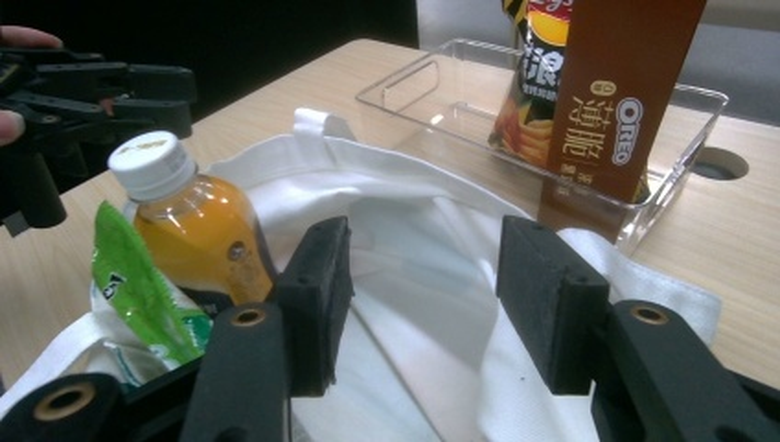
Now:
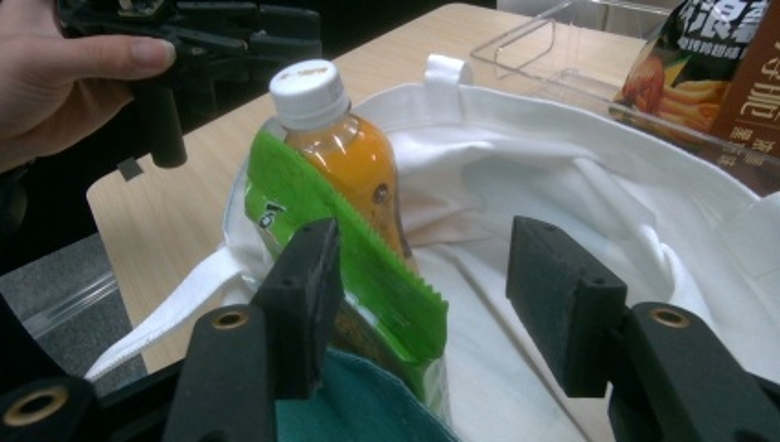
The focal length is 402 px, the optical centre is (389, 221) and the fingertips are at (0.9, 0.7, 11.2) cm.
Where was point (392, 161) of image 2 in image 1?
[249, 218]
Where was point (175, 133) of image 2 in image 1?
[50, 193]
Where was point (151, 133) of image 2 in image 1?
[19, 197]
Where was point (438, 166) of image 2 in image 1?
[315, 211]
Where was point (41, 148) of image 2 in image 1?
out of view
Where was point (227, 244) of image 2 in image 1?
[92, 309]
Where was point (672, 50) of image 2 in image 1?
[520, 93]
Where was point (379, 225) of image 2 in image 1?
[235, 282]
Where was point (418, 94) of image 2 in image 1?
[291, 144]
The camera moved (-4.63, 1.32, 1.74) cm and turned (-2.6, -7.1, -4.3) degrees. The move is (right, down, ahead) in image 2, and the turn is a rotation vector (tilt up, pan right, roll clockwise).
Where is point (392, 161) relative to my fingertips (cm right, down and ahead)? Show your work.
Same point in image 1: (249, 218)
Lens distortion: small
Corrected for the turn = (249, 218) rotated by (2.6, 7.1, 4.3) degrees = (304, 192)
Parallax in x = 304 − 392 = -88 px
Pixels from centre = 304 − 389 = -85 px
Depth = (focal length × move right − pixels from centre × move ahead) ÷ parallax = (402 × (-4.63) − (-85) × 1.74) ÷ (-88) = (-1861.26 − (-147.9)) ÷ (-88) = -1713.36 ÷ (-88) = 19.5 cm
Right of the camera = (x − centre x) × depth ÷ focal length = (392 − 389) × 19.5 ÷ 402 = 0.1 cm
Down from the camera = (y − centre y) × depth ÷ focal length = (161 − 221) × 19.5 ÷ 402 = -2.9 cm
From the fingertips = (right, down, depth) − fingertips = (0.1, -2.9, 19.5) − (0.9, 0.7, 11.2) = (-0.8, -3.6, 8.3) cm
Is that point where the fingertips would close? no
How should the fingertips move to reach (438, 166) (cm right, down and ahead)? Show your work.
Same point in image 1: (315, 211)
Lens distortion: small
Corrected for the turn = (315, 211) rotated by (2.6, 7.1, 4.3) degrees = (367, 189)
Parallax in x = 367 − 438 = -71 px
Pixels from centre = 367 − 389 = -22 px
Depth = (focal length × move right − pixels from centre × move ahead) ÷ parallax = (402 × (-4.63) − (-22) × 1.74) ÷ (-71) = (-1861.26 − (-38.28)) ÷ (-71) = -1822.98 ÷ (-71) = 25.7 cm
Right of the camera = (x − centre x) × depth ÷ focal length = (438 − 389) × 25.7 ÷ 402 = 3.1 cm
Down from the camera = (y − centre y) × depth ÷ focal length = (166 − 221) × 25.7 ÷ 402 = -3.5 cm
From the fingertips = (right, down, depth) − fingertips = (3.1, -3.5, 25.7) − (0.9, 0.7, 11.2) = (2.2, -4.2, 14.5) cm
Is that point where the fingertips would close? no
